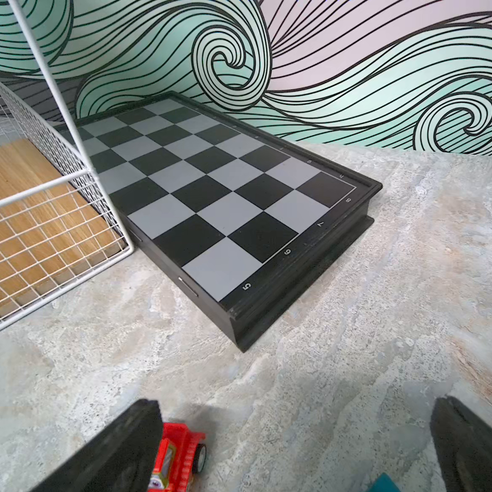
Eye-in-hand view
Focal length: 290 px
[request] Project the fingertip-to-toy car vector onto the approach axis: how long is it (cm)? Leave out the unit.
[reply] 2.7
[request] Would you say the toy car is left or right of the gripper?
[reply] left
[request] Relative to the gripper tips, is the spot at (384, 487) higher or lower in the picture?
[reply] lower
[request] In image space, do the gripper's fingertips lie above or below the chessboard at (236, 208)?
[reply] below
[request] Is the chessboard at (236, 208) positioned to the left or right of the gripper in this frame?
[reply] left
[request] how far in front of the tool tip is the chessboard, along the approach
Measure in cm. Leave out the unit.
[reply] 18.1
